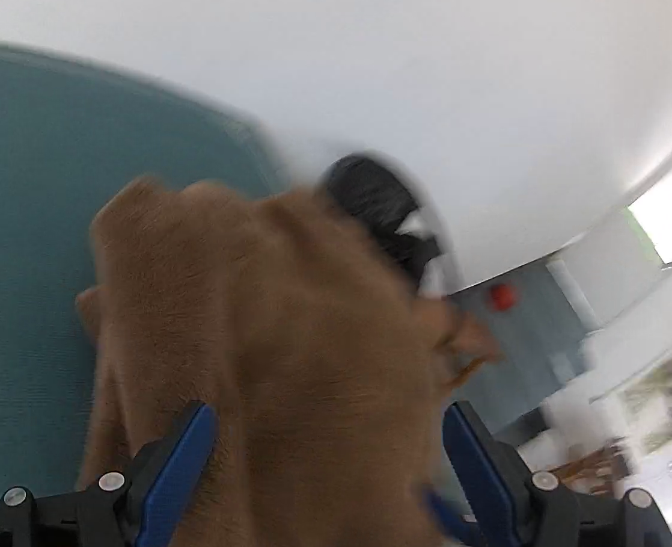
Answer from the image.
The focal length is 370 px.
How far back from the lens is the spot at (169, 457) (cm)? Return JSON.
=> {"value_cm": 8.1}
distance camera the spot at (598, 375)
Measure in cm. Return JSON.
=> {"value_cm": 249.5}
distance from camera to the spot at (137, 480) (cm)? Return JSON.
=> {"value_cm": 6.9}
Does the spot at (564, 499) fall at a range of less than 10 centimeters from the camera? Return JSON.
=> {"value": true}
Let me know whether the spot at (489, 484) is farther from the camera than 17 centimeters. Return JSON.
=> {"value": false}
